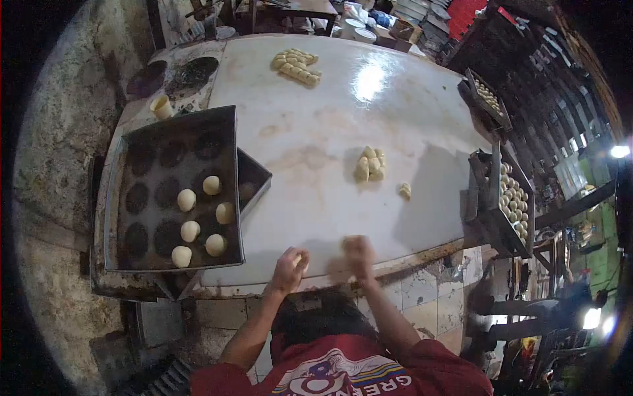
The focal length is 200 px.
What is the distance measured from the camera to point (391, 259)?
22.42 inches

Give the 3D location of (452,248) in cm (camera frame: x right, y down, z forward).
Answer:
(48.4, 16.9, 62.4)

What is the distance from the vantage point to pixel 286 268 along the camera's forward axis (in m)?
0.432

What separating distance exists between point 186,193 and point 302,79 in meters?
0.603

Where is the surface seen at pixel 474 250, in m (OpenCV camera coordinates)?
(1.735, 0.549, 1.778)

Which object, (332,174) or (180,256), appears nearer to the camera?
(180,256)

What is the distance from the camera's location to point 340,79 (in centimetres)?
74.3

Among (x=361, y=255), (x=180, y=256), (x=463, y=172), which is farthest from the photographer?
(x=463, y=172)

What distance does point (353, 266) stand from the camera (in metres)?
0.496

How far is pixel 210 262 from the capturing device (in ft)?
1.267

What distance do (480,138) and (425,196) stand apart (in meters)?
0.702

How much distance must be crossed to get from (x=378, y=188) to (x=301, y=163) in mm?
250

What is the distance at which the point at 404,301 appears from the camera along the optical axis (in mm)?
1434

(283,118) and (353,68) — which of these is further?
(353,68)

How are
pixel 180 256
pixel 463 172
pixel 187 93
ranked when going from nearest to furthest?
pixel 180 256 → pixel 187 93 → pixel 463 172

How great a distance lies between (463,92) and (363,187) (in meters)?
1.163

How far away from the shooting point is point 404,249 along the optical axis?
1.906 ft

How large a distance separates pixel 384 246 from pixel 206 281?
0.510m

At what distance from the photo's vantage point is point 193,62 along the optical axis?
61.9 centimetres

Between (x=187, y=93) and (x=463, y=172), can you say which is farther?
(x=463, y=172)

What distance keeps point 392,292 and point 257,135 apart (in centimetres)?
154.8

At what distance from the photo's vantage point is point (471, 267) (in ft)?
5.446

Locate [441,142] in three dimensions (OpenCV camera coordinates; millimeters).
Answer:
(539, -273, 770)
